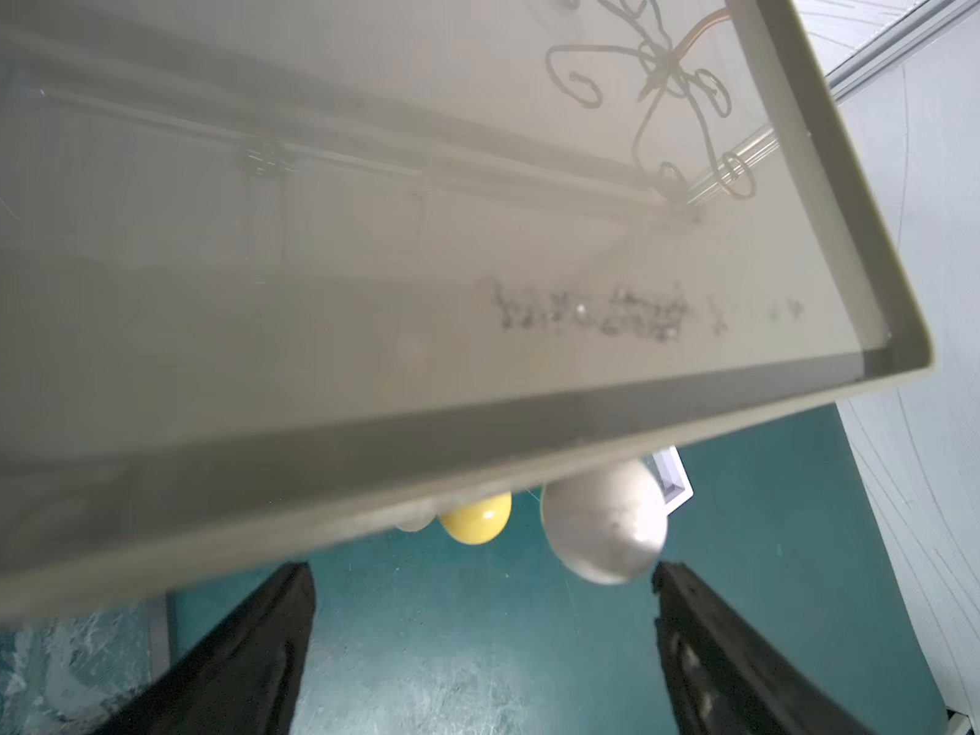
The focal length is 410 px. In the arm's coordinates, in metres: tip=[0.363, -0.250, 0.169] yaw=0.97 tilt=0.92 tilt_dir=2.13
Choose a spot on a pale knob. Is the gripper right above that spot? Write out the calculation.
Pale knob: pixel (602, 527)
Where the gripper would land: (356, 550)
Offset right in the picture ≈ 0.017 m
Offset up in the picture ≈ 0.013 m
Picture right, in the arm's axes = (cos(yaw), sin(yaw)) = (cos(0.97), sin(0.97)) = (0.565, 0.825)
Picture up, in the arm's axes = (-sin(yaw), cos(yaw)) = (-0.825, 0.565)
Move = offset right · picture right + offset up · picture up = 0.017 · (0.565, 0.825) + 0.013 · (-0.825, 0.565) = (-0.001, 0.021) m
Target = tip + move = (0.363, -0.250) + (-0.001, 0.021) = (0.362, -0.229) m
Distance to move = √((-0.001)² + 0.021²) = 0.021 m
Lined up (within 0.02 m)? 0.021 ≥ 0.02, so no
